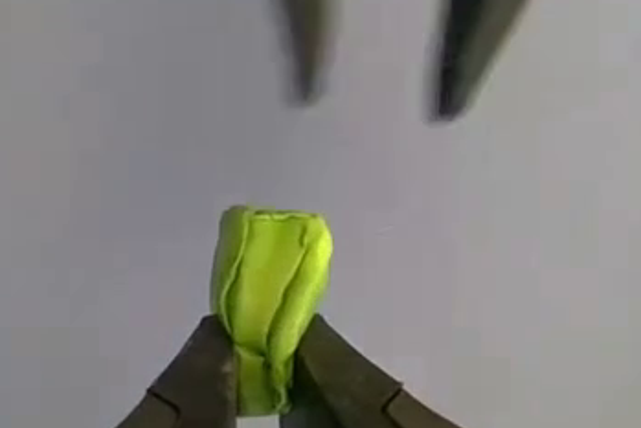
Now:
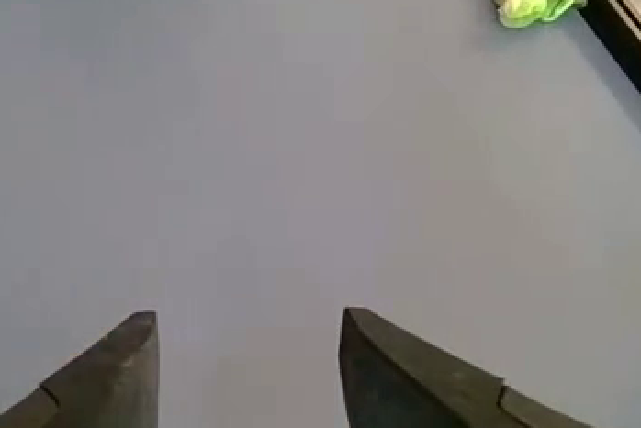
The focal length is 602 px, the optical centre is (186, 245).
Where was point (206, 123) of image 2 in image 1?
[479, 161]
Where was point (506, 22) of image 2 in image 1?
out of view
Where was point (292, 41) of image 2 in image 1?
[609, 85]
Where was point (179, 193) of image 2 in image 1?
[427, 234]
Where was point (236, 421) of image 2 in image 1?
out of view
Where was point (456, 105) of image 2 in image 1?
out of view
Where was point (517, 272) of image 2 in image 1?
out of view
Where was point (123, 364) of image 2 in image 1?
on the gripper
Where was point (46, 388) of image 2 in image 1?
on the gripper
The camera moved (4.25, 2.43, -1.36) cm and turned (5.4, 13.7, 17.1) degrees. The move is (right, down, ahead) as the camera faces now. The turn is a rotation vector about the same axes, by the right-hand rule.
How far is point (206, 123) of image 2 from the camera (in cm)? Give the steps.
In image 1: (479, 161)
Lens distortion: small
Without the rotation = (479, 161) rotated by (-5.4, -13.7, -17.1) degrees = (291, 167)
Shift in x = 291 - 206 = 85 px
Pixels from centre = 291 - 186 = 105 px
Depth = (focal length * move right - pixels from centre * move ahead) / shift = (602 * 4.25 - 105 * (-1.36)) / 85 = (2558.5 - (-142.8)) / 85 = 2701.3 / 85 = 31.8 cm
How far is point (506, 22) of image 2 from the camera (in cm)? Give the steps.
In image 1: out of view, so can't triangulate
Estimated depth: about 39.6 cm
